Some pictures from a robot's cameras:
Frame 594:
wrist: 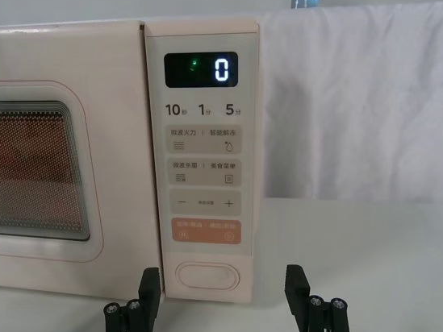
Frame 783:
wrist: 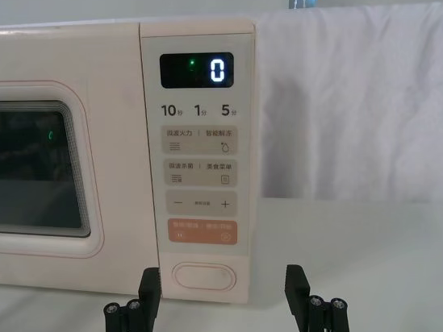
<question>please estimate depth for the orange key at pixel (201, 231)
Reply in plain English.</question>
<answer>I'd say 266 mm.</answer>
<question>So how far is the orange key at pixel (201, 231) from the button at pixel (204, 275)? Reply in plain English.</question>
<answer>Roughly 46 mm in a straight line.</answer>
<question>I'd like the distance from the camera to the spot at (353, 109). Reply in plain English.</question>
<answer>That's 561 mm.</answer>
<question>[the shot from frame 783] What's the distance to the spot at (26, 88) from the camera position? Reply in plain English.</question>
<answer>About 240 mm.</answer>
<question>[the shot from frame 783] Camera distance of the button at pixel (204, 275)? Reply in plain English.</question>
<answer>Close to 281 mm.</answer>
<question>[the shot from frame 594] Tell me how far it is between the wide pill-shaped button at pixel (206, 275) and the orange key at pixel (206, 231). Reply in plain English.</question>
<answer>Straight line: 46 mm.</answer>
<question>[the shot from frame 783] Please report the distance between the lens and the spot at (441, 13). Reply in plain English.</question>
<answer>I'd say 498 mm.</answer>
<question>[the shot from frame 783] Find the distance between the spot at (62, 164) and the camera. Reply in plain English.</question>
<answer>The camera is 265 mm from the spot at (62, 164).</answer>
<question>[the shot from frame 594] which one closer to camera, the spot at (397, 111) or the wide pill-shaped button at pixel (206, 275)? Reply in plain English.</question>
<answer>Looks like the wide pill-shaped button at pixel (206, 275).</answer>
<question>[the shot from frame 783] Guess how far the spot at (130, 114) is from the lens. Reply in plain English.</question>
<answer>The depth is 240 mm.</answer>
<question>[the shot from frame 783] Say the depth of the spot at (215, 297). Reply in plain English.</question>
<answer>Looks like 289 mm.</answer>
